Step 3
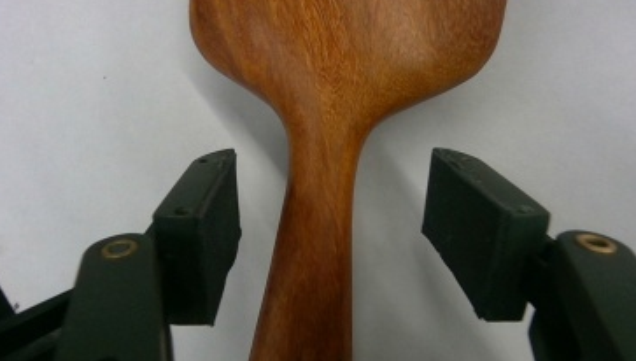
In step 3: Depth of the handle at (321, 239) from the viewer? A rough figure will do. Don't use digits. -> Eighty-one millimetres.
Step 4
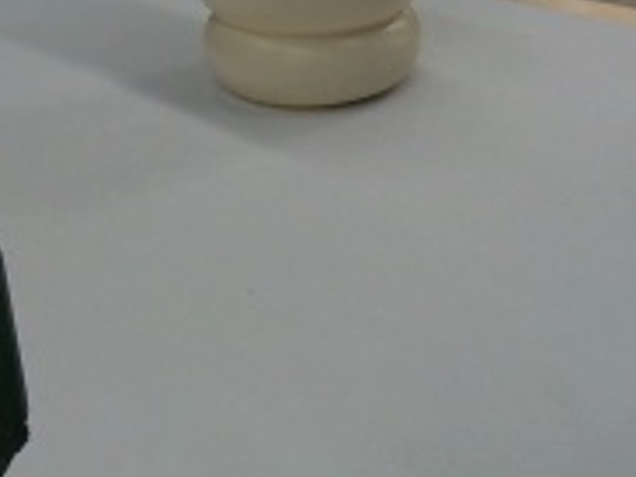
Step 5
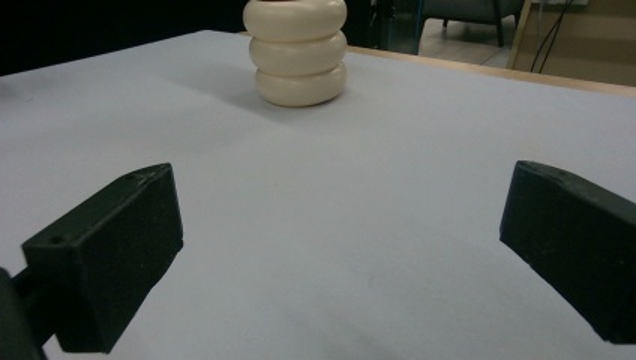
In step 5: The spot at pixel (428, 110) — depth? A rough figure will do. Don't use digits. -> Three hundred twenty-three millimetres.
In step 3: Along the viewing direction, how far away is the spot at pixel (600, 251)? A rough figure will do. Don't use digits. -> Sixty-seven millimetres.
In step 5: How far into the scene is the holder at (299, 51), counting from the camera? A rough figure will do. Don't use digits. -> Three hundred ten millimetres.
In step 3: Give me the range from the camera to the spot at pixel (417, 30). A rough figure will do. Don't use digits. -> Eighty-two millimetres.
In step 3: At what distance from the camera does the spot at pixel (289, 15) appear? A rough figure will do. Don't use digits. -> Eighty-one millimetres.
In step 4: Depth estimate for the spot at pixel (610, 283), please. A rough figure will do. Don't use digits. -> Two hundred twenty-nine millimetres.
